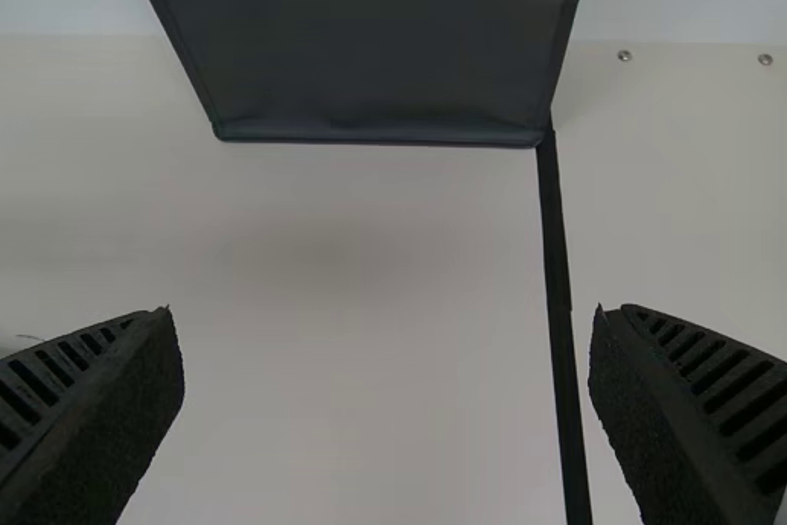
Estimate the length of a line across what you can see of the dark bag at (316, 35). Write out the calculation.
Real size: about 29.4 cm
Edges: (168, 35), (568, 35)
Size in pixels = 568 - 168 = 400 px
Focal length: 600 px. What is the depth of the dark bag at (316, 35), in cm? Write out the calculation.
Depth = focal length * real size / size in pixels = 600 * 29.4 / 400 = 44.1 cm
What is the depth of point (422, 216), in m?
0.509
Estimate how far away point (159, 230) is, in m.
0.497
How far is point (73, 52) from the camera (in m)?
0.577
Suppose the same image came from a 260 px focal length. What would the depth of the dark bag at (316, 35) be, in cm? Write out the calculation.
Depth = focal length * real size / size in pixels = 260 * 29.4 / 400 = 19.1 cm
